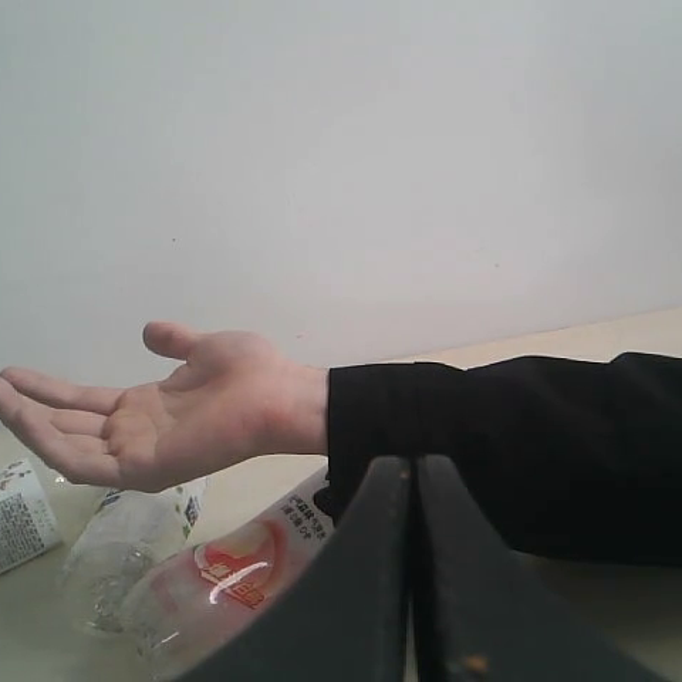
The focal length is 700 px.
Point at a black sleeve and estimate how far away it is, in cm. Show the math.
Location: (635, 458)
Edge pixels: (596, 364), (598, 559)
Span in the image = sqrt((598 - 596)^2 + (559 - 364)^2) = 195 px
Physical span: about 8.5 cm
Distance from the camera = focal length * physical span / span in the image = 700 * 8.5 / 195 = 30.5 cm
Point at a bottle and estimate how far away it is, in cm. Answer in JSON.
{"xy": [137, 529], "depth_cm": 40.7}
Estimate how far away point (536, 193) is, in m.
0.64
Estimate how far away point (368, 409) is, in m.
0.31
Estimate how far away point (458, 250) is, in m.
0.65
